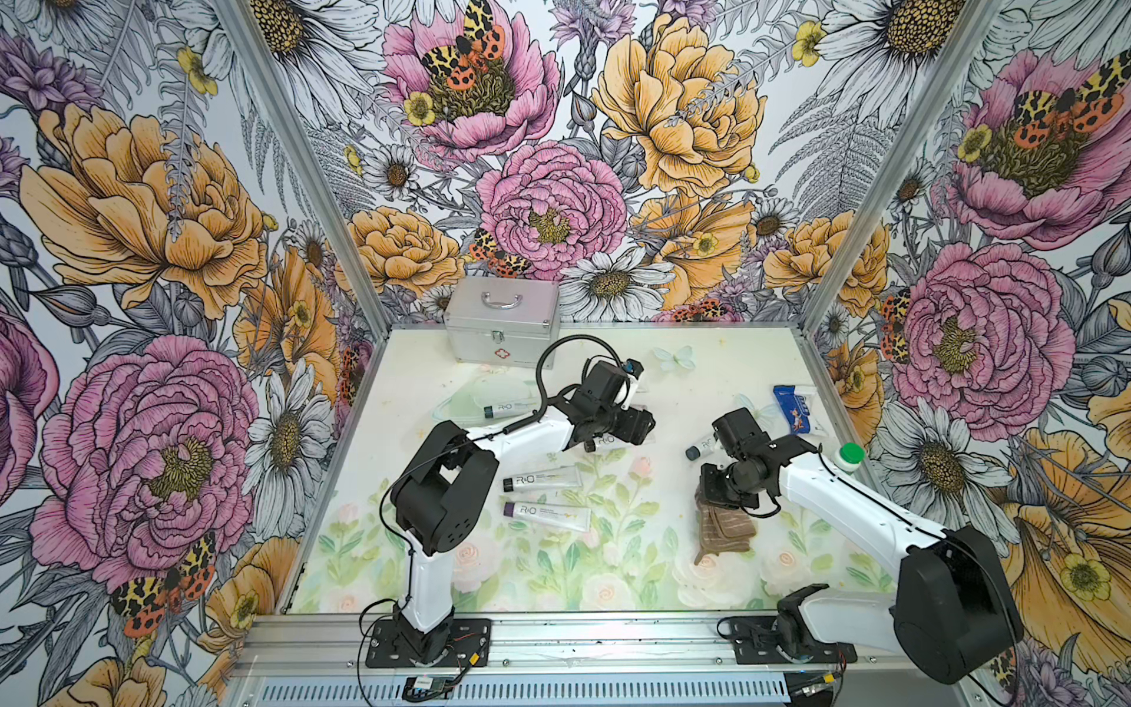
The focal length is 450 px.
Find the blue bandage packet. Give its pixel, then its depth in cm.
(796, 410), 102.1 cm
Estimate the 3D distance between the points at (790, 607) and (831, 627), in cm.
7.2
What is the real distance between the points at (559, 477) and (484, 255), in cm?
56.4
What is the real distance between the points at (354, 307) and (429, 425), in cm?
37.4
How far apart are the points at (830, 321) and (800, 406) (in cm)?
30.6
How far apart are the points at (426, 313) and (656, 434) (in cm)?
71.3
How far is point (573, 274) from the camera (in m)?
1.143
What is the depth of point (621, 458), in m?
0.979
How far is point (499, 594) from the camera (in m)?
0.807
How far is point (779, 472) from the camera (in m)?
0.601
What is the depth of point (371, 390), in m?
1.102
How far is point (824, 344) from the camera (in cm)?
121.5
